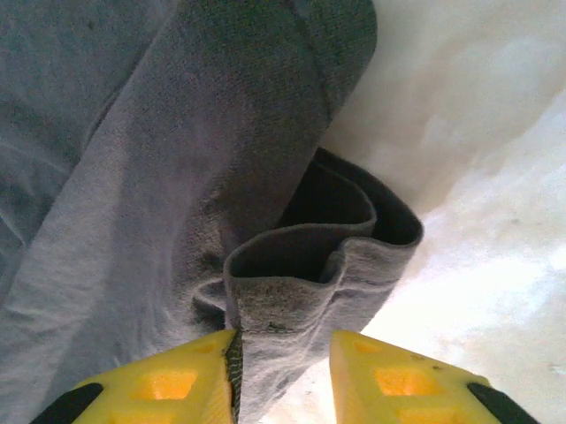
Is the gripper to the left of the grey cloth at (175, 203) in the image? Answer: no
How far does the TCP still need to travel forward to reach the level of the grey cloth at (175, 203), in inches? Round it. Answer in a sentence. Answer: Projected onto the approach axis, the distance from the fingertips to the grey cloth at (175, 203) comes to 2 inches.
